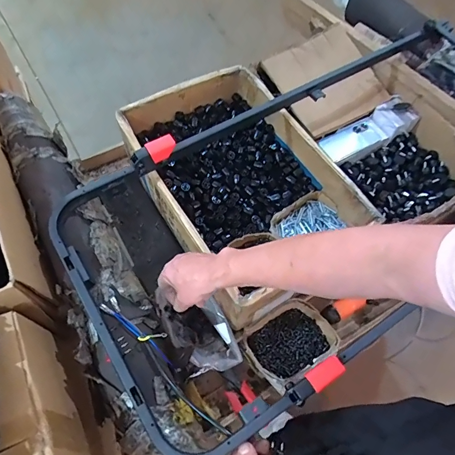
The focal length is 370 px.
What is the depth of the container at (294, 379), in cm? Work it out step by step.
Endpoints: (252, 368), (322, 316)
True span ≈ 17.5 cm
Apparent span = sqrt((322 - 252)^2 + (368 - 316)^2) = 87 px
Distance from the camera = focal length * true span / apparent span = 370 * 17.5 / 87 = 74.4 cm
